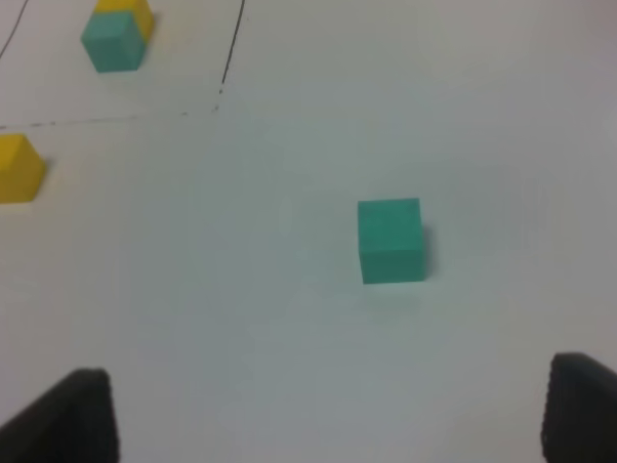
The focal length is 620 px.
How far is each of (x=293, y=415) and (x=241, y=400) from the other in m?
0.034

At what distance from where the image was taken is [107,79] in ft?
1.975

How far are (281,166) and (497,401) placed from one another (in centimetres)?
24.2

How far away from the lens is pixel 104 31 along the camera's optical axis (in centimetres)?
58.7

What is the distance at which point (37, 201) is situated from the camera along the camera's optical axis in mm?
508

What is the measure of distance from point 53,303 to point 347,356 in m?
0.212

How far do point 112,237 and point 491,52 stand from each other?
1.174ft

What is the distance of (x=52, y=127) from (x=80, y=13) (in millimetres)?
185

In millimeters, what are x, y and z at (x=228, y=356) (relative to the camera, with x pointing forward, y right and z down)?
(397, -51, 80)

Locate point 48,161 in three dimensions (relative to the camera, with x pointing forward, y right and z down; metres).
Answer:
(0.537, -0.222, -0.060)

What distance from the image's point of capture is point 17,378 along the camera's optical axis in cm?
40.6

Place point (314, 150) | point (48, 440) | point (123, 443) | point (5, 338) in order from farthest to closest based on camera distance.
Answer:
1. point (314, 150)
2. point (5, 338)
3. point (123, 443)
4. point (48, 440)

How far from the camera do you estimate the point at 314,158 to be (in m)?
0.500

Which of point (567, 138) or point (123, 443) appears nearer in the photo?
point (123, 443)

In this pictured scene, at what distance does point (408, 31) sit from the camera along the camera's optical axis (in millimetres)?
590

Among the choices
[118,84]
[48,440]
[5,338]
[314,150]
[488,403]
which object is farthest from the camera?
[118,84]

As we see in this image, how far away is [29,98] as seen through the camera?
597mm

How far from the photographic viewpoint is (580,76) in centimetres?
52.1

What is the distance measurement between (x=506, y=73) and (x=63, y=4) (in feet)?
1.592

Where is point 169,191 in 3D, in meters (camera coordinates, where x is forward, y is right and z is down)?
(0.498, -0.111, -0.032)

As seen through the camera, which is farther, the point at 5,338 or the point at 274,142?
the point at 274,142

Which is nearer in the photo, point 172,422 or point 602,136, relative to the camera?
point 172,422

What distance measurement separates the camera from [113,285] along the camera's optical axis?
17.51 inches
